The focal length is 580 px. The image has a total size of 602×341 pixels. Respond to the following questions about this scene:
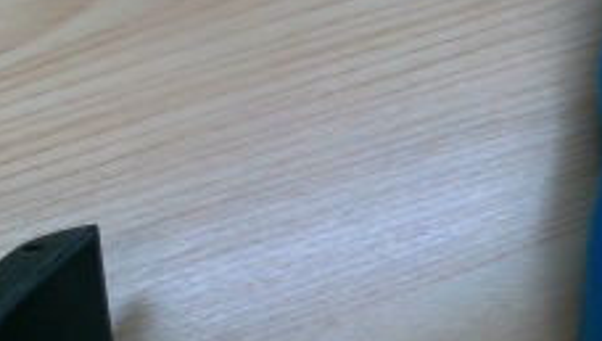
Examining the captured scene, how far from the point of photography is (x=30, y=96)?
124mm

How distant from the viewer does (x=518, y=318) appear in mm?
101

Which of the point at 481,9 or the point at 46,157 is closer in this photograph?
the point at 46,157

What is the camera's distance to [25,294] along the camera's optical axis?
6.5cm

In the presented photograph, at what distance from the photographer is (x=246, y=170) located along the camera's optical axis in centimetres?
11.6

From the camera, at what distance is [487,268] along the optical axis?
0.106m

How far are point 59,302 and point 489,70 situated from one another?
3.97 inches

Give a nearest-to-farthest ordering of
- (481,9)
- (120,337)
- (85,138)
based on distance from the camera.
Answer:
(120,337), (85,138), (481,9)

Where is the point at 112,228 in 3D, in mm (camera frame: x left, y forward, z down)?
(36, 109, 11)

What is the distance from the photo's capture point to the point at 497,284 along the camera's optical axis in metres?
0.104

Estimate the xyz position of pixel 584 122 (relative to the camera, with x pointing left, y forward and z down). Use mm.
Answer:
(-60, 122, -10)

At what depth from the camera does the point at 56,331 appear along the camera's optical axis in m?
0.071

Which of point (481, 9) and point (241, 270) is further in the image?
point (481, 9)

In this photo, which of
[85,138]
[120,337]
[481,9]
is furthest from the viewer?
[481,9]

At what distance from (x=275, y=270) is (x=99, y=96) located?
0.055 meters

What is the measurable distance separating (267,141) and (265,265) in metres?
0.027

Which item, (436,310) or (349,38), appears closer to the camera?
(436,310)

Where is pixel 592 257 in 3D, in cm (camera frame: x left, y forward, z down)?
(-4.9, 9.4, 1.5)

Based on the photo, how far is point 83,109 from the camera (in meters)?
0.123

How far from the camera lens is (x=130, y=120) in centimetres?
12.2

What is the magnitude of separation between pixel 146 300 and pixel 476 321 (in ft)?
0.195

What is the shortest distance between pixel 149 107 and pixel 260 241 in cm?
4.0
